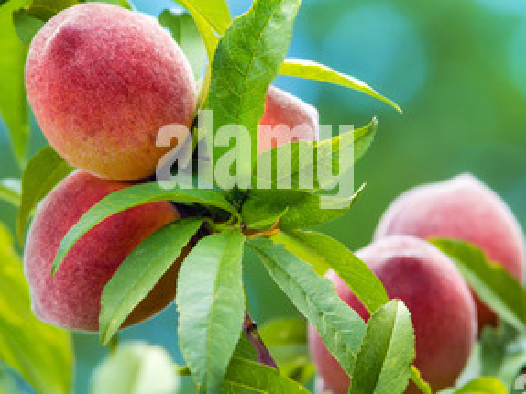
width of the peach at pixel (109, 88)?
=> 0.069 metres
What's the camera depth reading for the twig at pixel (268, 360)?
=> 0.518 metres
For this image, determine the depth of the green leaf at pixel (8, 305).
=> 0.639 metres
